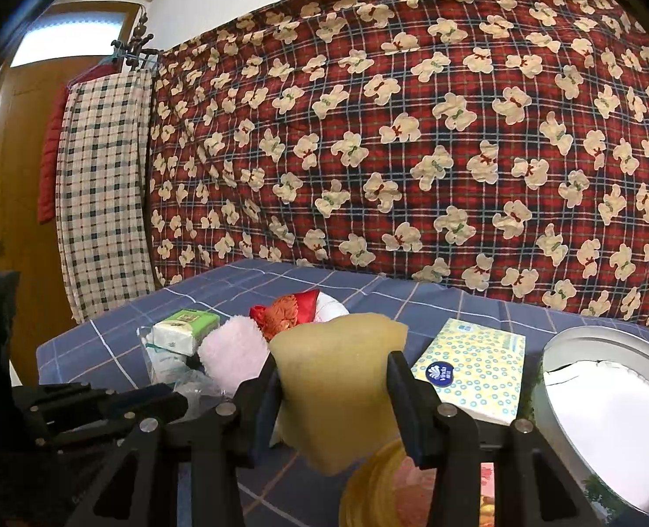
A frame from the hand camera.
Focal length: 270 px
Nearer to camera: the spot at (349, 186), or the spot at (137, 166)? the spot at (349, 186)
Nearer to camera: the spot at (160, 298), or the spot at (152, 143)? the spot at (160, 298)
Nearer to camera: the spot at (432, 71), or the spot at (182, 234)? the spot at (432, 71)
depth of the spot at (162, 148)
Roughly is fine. 0.78 m
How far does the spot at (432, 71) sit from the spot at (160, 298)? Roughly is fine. 0.66 m
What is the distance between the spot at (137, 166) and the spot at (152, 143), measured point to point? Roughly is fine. 0.10 m
